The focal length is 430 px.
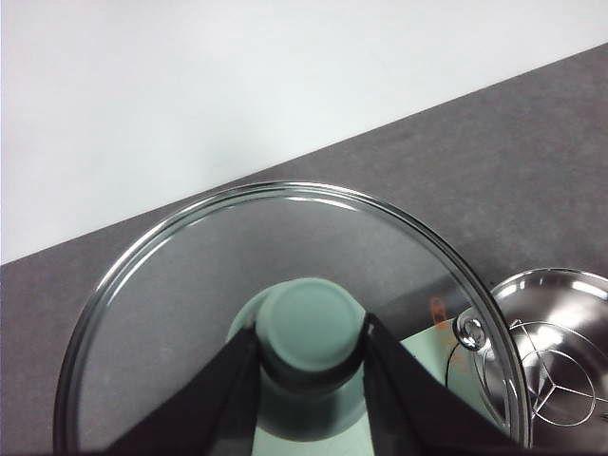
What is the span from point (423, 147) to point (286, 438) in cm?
55.4

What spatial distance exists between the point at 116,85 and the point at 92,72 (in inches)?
0.96

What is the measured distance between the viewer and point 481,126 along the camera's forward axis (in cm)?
63.5

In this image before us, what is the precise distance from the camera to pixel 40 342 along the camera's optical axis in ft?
1.627

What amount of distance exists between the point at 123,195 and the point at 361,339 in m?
0.519

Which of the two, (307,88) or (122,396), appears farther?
(307,88)

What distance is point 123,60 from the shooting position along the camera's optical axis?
0.434 meters

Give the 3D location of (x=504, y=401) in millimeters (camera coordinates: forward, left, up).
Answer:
(154, -69, -62)

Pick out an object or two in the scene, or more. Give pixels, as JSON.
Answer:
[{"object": "clear glass lid", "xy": [191, 276]}]

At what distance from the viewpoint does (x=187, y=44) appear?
1.472 ft

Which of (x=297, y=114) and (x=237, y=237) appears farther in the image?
(x=297, y=114)

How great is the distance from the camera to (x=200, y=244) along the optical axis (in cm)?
17.6

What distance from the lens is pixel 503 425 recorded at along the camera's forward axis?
0.151 m

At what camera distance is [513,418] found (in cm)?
15.1

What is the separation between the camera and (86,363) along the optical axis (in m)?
0.150

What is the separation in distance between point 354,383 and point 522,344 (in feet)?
1.063

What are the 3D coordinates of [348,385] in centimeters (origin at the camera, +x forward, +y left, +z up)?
(12.1, -1.0, -4.4)

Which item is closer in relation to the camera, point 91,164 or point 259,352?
point 259,352
